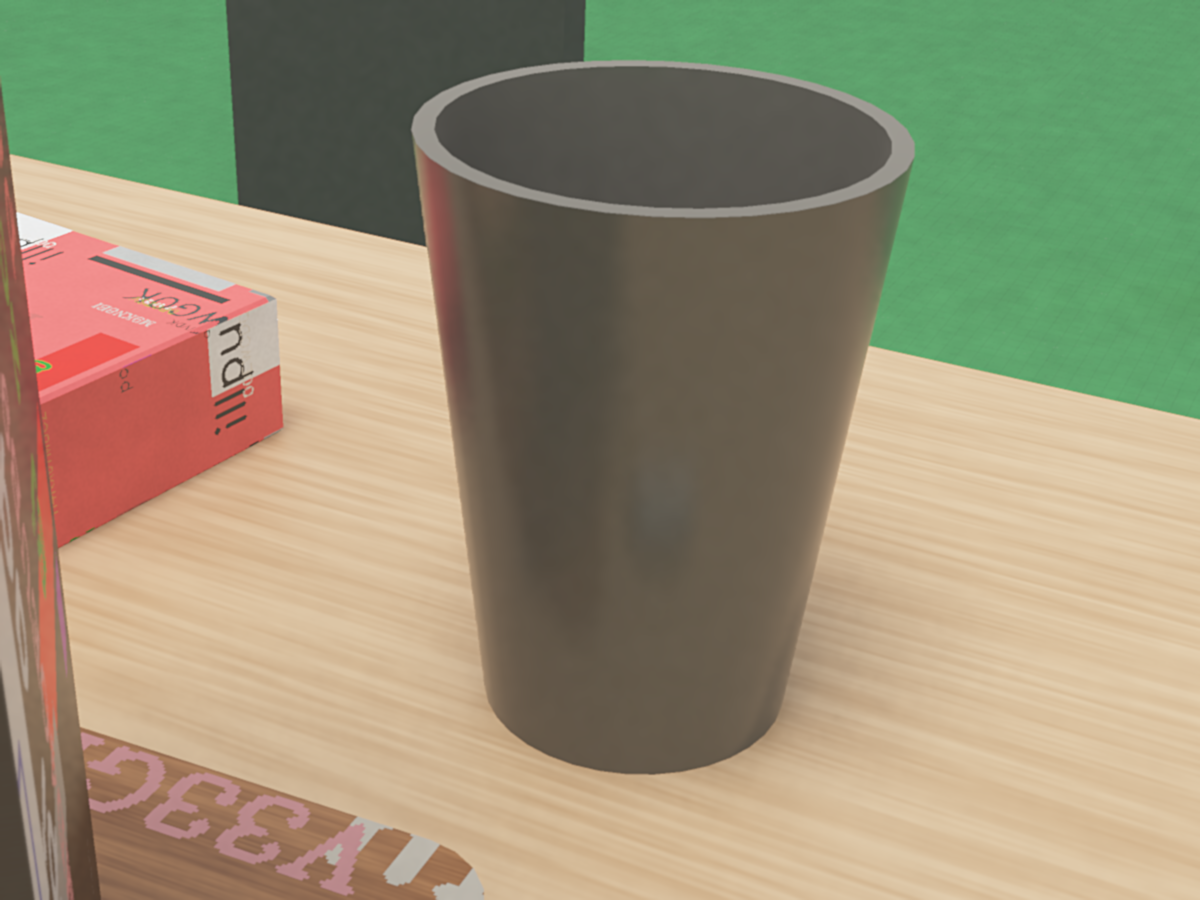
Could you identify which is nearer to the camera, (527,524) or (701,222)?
(701,222)

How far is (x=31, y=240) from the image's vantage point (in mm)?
364

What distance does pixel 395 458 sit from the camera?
34.9cm

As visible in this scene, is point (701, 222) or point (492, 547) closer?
point (701, 222)

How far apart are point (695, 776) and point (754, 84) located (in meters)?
0.103

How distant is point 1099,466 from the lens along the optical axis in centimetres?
35.6

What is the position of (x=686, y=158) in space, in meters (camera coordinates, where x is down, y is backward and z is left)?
(-0.045, -0.275, -0.013)

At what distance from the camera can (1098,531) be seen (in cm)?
33.3

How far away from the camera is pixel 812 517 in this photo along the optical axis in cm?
25.3

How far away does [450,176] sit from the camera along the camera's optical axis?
0.226 meters

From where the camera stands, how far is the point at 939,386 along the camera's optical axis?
0.387 m

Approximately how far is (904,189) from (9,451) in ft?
0.440

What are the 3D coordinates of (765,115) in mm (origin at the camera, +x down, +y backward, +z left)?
(-50, -269, -25)

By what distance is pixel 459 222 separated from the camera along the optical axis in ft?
0.748

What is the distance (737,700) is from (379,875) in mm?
57

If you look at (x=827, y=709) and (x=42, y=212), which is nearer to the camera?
(x=827, y=709)

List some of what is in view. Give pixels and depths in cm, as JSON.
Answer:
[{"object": "cup", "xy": [650, 383], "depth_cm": 22.7}]
